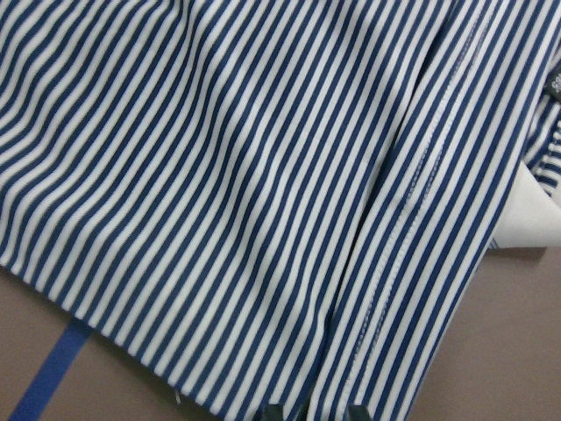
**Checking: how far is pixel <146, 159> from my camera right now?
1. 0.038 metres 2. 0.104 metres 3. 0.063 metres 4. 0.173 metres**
4

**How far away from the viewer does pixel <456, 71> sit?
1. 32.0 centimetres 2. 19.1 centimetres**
2

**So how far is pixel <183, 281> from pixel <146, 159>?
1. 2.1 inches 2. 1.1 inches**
1

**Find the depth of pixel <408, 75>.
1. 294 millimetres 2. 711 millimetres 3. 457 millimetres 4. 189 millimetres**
4

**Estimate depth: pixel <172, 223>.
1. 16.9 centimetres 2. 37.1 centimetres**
1

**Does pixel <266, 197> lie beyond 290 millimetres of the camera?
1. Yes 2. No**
2

